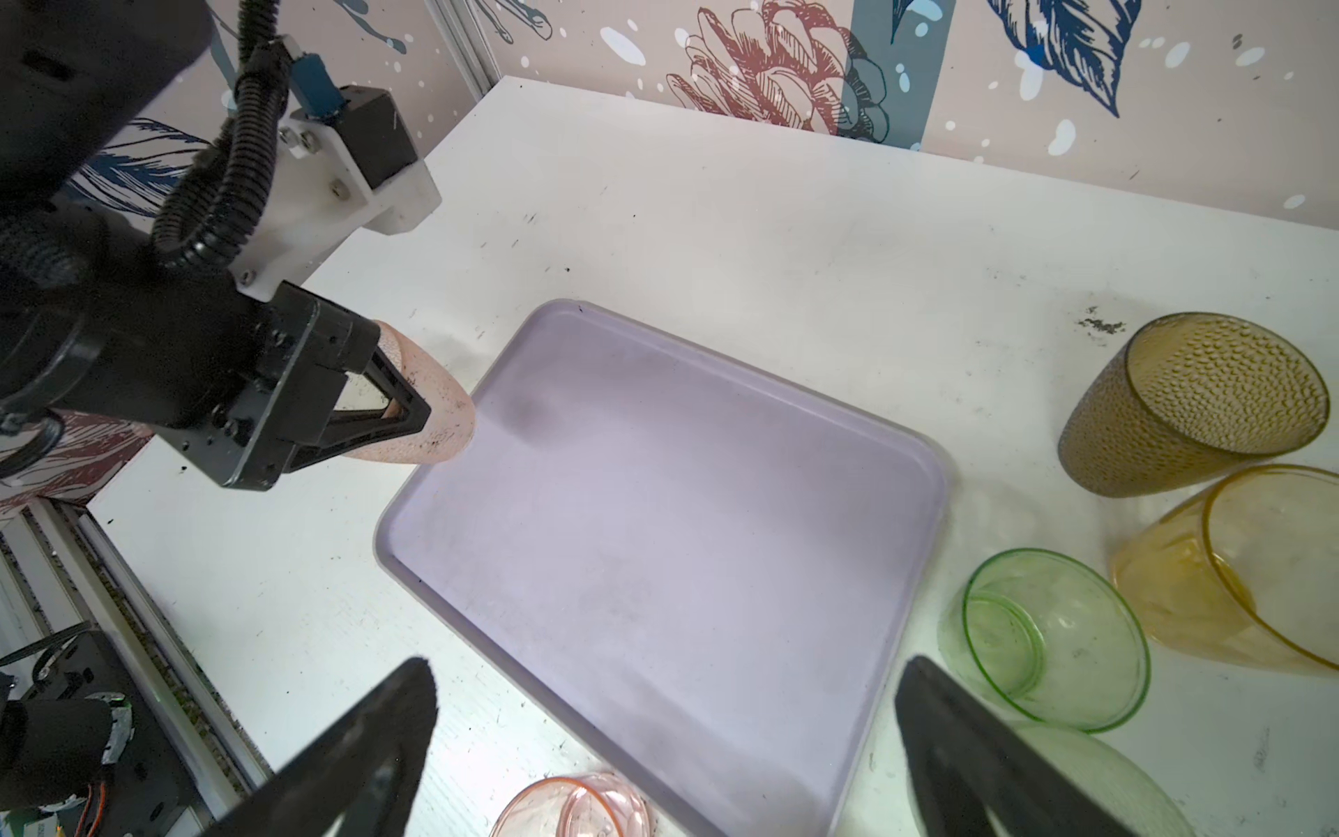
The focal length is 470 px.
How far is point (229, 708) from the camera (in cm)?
36.6
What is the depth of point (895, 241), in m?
0.424
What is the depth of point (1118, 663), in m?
0.219
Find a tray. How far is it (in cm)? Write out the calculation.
Position in the image: (671, 536)
Endpoints: (411, 476), (888, 667)
Apparent span = sqrt((888 - 411)**2 + (667 - 476)**2) = 514 px
Real span ~ 38.8 cm
Depth = focal length * real span / apparent span = 470 * 38.8 / 514 = 35.5 cm
